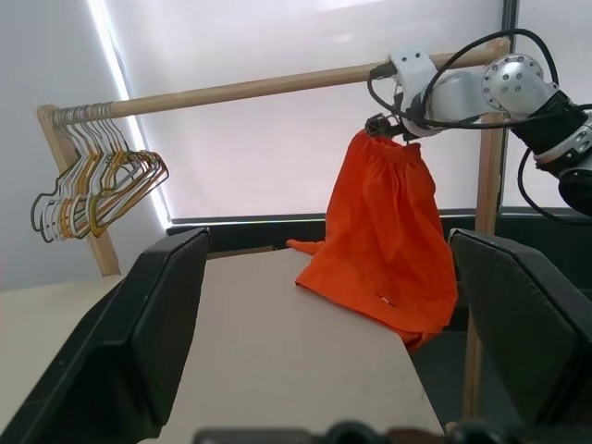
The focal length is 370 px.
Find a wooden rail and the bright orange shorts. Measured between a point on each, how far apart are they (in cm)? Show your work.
Wooden rail: at (278, 88), depth ≈ 63.1 cm
Bright orange shorts: at (384, 240), depth ≈ 59.9 cm
Offset across the image ≈ 31.5 cm
Depth offset = 63.1 - 59.9 = 3.2 cm
Straight-line distance = √(offset across the image² + depth offset²) = √(31.5² + 3.2²) = 31.7 cm
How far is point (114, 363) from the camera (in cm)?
6.2
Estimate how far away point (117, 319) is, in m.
0.064
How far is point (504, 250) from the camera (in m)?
0.082
